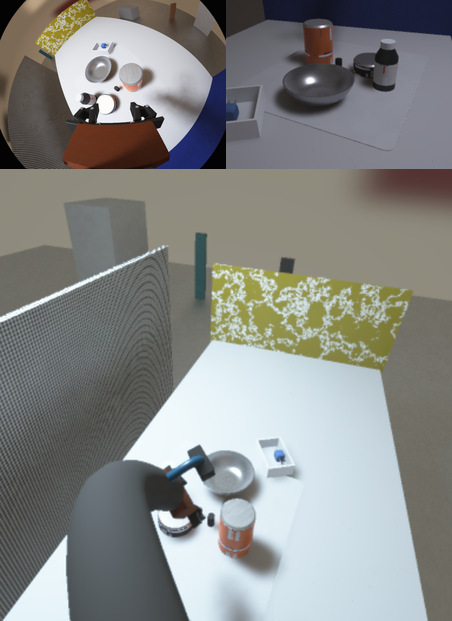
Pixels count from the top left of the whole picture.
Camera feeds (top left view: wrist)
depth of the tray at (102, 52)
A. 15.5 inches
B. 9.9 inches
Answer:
A
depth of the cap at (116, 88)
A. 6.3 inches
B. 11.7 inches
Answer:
B
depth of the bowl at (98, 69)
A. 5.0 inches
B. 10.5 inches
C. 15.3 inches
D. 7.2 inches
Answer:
C
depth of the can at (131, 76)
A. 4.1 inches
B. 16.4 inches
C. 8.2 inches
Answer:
C
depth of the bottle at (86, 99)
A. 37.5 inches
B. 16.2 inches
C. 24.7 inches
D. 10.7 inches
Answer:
D
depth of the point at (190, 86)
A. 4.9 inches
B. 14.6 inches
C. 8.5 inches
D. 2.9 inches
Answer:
C
